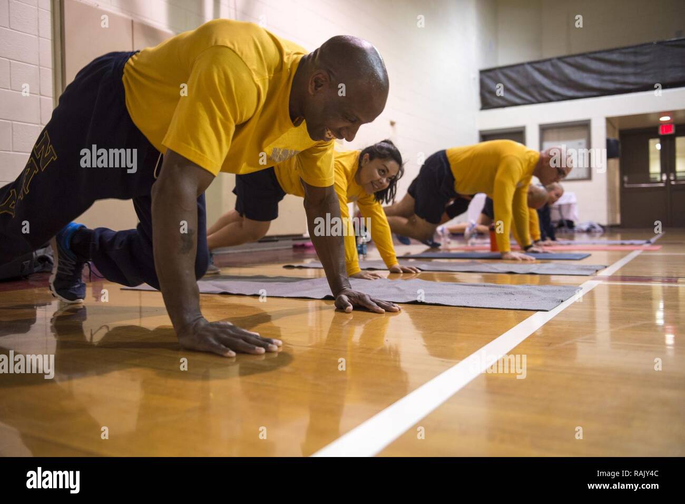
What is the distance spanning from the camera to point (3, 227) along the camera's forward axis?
1.48m

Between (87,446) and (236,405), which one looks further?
(236,405)

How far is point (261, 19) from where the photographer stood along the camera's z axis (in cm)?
499

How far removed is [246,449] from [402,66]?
750cm

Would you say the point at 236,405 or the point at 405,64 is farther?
the point at 405,64

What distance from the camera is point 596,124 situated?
9.44m

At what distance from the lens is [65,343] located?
4.39 feet

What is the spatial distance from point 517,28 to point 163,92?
11.7 metres

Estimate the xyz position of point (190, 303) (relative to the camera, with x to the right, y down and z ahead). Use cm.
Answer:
(-31, 11, 113)

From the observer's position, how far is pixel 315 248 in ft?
5.75

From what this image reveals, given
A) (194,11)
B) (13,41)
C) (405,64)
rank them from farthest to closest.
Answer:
(405,64) > (194,11) > (13,41)

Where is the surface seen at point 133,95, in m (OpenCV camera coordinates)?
(-0.51, -0.38, 1.33)

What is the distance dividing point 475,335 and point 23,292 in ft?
6.44

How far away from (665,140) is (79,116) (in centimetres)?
1155

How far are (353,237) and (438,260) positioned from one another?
62.0 inches

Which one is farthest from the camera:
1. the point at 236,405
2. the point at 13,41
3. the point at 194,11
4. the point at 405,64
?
the point at 405,64

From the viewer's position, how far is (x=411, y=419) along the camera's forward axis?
31.0 inches

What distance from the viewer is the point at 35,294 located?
228cm

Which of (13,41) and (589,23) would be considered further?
(589,23)

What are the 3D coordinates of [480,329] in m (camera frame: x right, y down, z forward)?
(0.36, 0.20, 1.43)

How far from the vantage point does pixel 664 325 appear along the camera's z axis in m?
1.45

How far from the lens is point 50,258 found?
3105mm

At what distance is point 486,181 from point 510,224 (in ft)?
1.22
